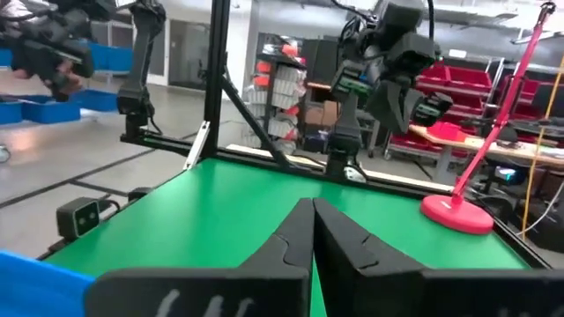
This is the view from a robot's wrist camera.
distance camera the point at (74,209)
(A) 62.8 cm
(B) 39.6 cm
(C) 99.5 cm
(B) 39.6 cm
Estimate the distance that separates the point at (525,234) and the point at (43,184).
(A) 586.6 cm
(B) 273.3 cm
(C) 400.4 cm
(C) 400.4 cm
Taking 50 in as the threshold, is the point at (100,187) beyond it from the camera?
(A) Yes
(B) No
(A) Yes
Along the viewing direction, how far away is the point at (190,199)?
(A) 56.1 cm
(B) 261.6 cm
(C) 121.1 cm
(A) 56.1 cm
